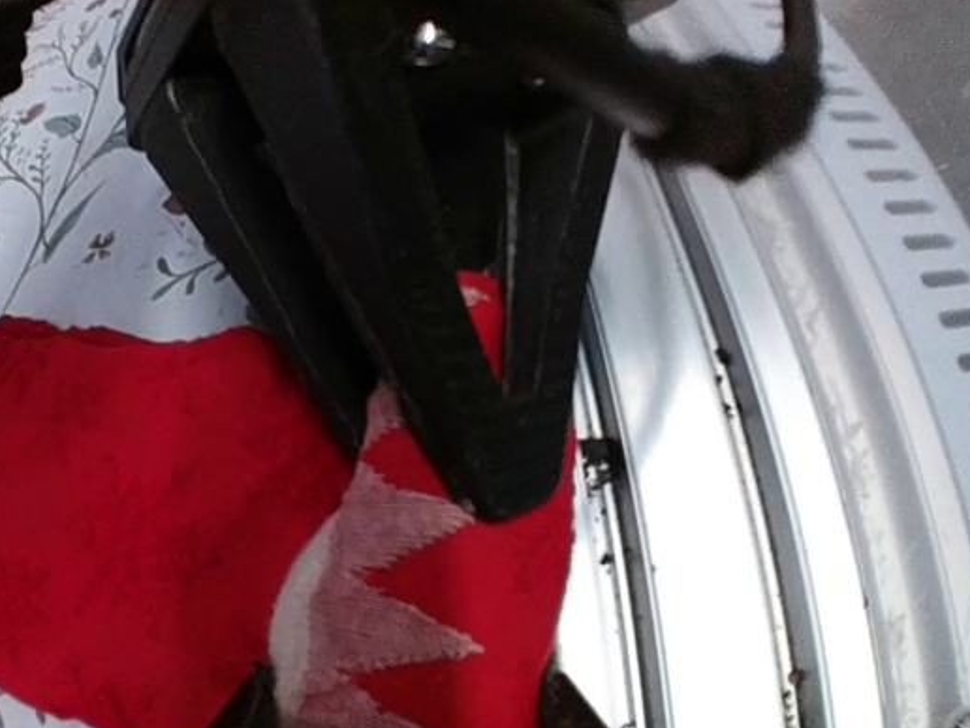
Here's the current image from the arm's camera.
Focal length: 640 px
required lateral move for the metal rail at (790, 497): Right
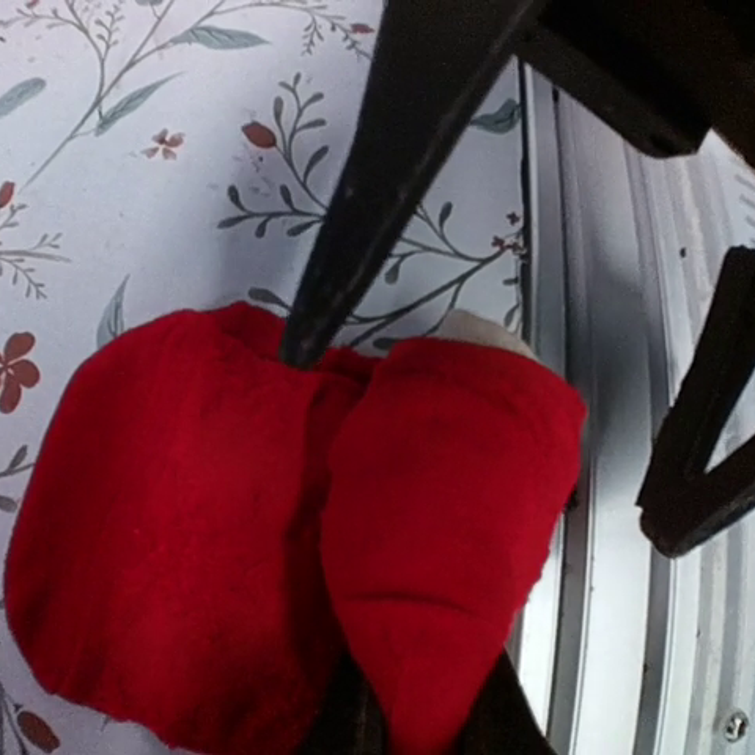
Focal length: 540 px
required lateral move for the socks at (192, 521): Left
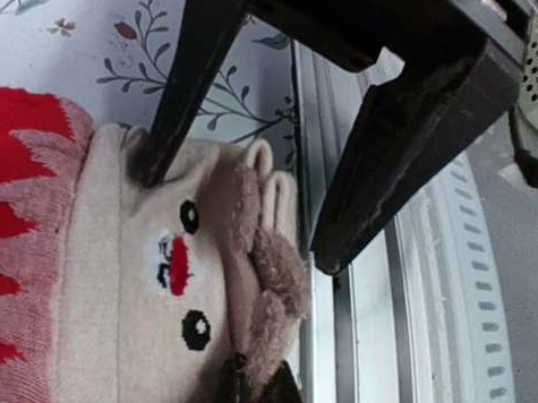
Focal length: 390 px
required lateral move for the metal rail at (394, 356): Right
